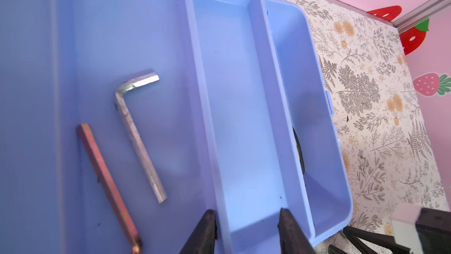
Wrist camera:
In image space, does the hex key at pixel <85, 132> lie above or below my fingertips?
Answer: The hex key at pixel <85, 132> appears above the fingertips in the picture.
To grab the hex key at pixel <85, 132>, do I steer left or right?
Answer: Left.
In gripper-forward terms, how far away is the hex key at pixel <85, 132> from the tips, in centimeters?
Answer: 2 cm along the approach axis.
